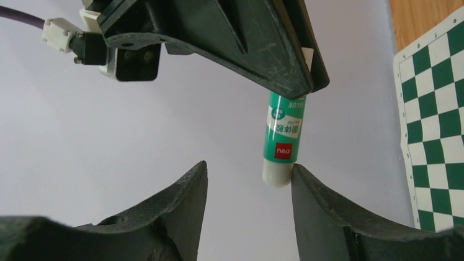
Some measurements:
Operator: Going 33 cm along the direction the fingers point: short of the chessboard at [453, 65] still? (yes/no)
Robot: no
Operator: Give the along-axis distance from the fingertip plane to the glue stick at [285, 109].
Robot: 1.5 cm
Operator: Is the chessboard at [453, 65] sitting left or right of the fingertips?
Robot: right
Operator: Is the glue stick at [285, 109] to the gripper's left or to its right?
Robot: right
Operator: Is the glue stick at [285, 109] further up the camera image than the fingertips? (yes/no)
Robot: yes
